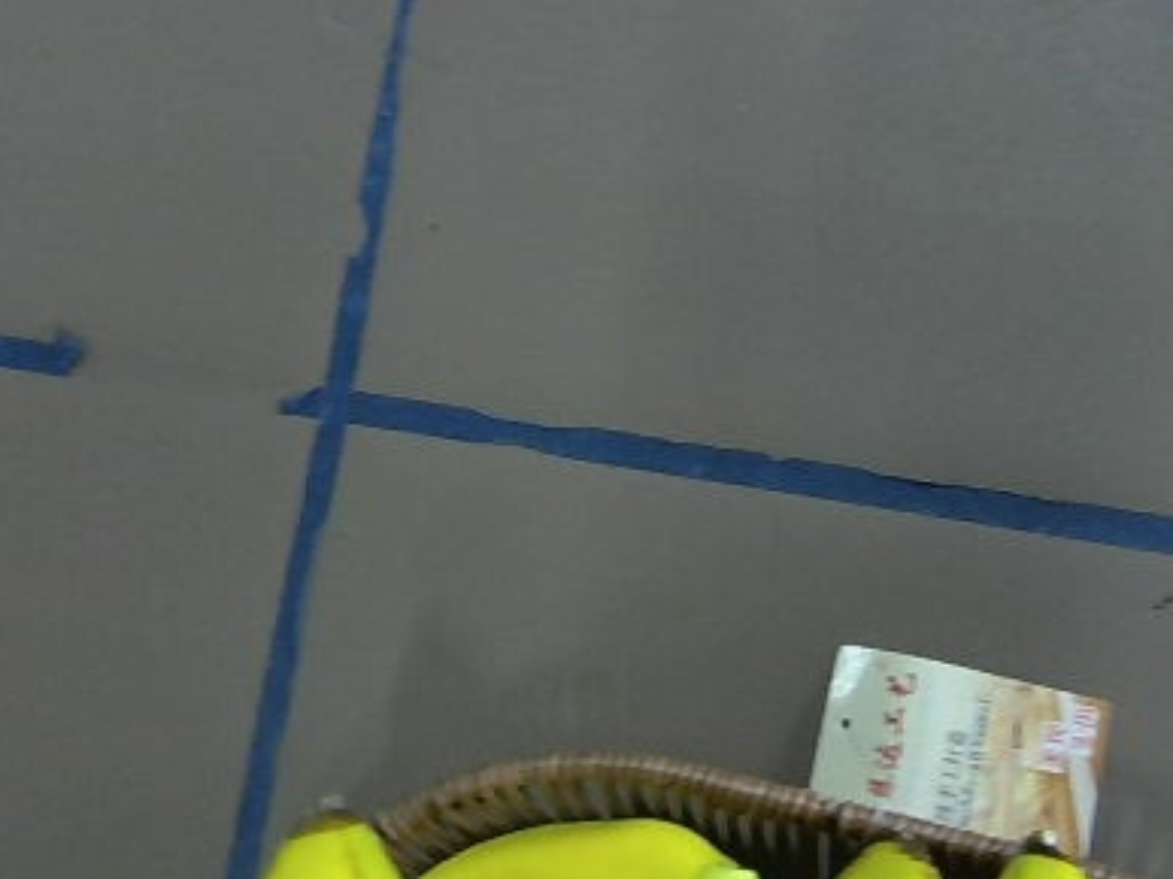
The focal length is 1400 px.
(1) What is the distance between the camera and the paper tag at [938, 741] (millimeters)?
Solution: 349 millimeters
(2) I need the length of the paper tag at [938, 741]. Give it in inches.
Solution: 2.8 inches
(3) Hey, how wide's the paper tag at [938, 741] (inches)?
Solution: 1.5 inches
